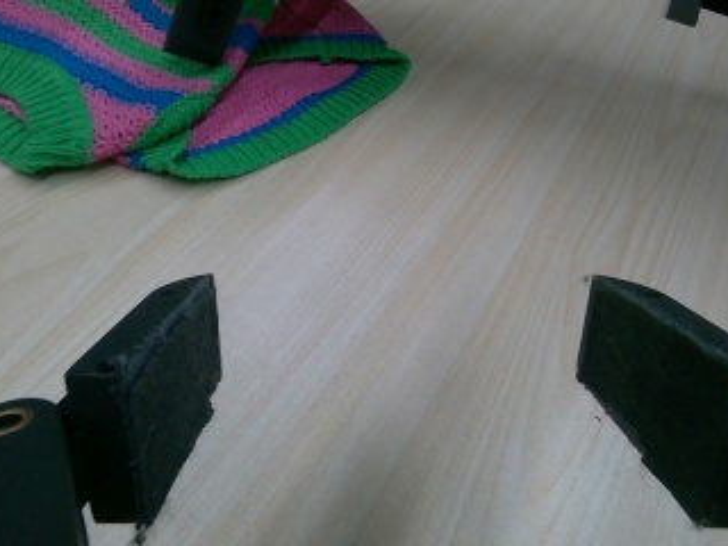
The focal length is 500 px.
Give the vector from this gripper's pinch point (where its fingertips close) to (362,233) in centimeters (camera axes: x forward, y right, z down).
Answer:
(8.4, -0.9, -2.3)

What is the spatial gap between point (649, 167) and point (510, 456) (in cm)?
17.2

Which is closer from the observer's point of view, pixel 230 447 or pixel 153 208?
pixel 230 447

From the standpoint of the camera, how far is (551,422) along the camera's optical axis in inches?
6.25

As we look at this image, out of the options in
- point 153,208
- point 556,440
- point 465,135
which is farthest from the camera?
point 465,135

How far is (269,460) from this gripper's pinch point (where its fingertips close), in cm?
6.5

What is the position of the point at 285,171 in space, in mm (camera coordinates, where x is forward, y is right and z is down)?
(213, -34, -44)

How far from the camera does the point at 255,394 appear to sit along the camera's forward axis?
0.502ft

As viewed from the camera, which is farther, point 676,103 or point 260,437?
point 676,103

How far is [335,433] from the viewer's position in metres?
0.149

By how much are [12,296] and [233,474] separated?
9.8 centimetres

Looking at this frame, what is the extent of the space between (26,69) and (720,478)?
269mm

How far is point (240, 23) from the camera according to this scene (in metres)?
0.235

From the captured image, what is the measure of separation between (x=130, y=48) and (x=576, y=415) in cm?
23.8

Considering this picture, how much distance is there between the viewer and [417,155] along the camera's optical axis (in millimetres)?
229

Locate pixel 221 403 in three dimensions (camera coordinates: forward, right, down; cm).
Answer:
(15.0, -4.4, 4.0)

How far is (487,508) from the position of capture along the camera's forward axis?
14.1 cm

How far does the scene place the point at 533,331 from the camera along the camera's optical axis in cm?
17.9

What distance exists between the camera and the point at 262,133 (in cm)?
22.2

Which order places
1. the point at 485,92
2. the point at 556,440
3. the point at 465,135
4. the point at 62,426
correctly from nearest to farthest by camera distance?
1. the point at 62,426
2. the point at 556,440
3. the point at 465,135
4. the point at 485,92

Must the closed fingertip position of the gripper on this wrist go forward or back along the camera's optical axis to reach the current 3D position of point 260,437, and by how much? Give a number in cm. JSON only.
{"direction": "forward", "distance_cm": 3.2}

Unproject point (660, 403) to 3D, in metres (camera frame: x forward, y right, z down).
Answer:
(0.075, 0.045, 0.020)

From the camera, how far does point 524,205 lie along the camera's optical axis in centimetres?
21.7

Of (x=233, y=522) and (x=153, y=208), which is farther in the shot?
(x=153, y=208)

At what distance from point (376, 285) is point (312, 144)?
0.266ft

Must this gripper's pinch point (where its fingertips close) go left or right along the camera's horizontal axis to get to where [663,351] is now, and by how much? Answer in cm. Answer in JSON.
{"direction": "right", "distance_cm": 3.7}

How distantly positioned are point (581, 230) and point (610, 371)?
14.0cm
